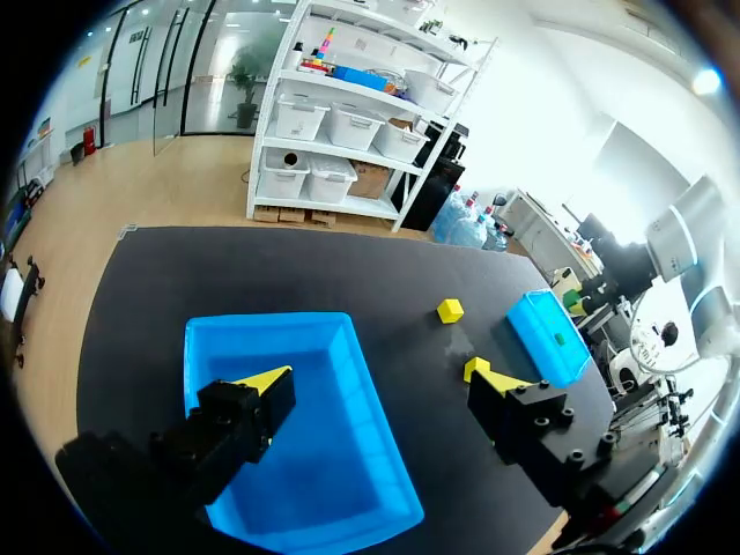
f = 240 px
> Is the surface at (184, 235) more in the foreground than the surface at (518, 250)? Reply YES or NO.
YES
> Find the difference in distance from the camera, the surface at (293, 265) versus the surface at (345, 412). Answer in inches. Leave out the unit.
4.5
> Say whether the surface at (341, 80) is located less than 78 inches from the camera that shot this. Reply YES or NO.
YES
